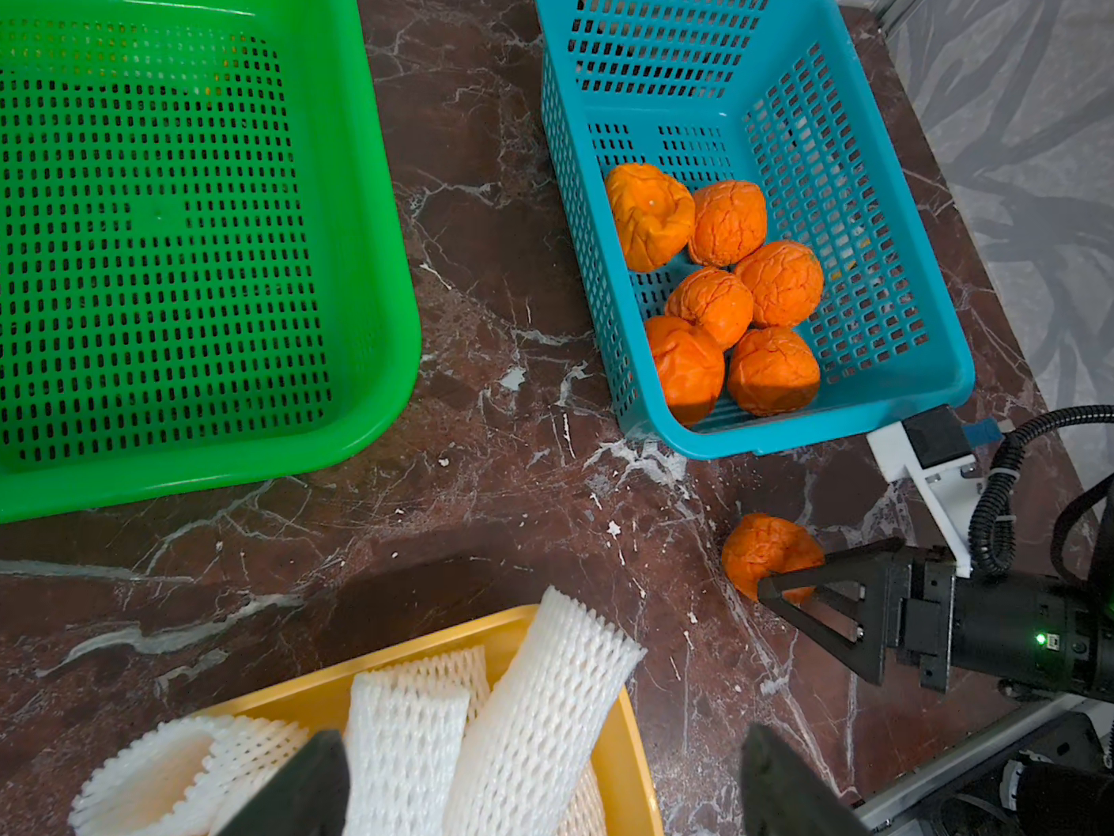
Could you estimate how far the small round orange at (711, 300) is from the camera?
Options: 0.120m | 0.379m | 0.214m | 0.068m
0.379m
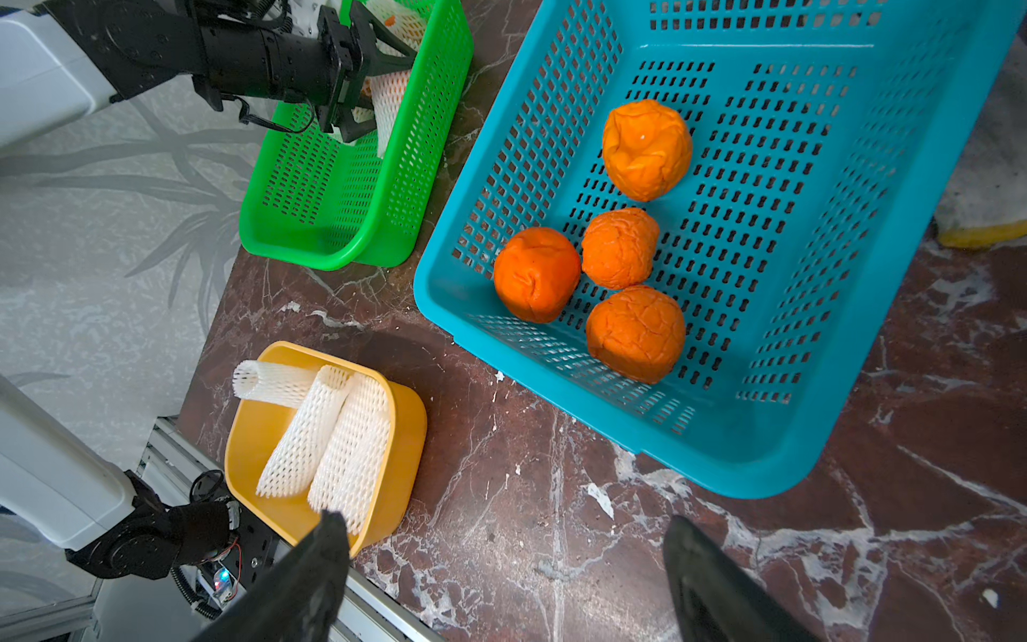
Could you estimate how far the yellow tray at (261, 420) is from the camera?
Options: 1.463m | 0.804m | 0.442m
0.442m
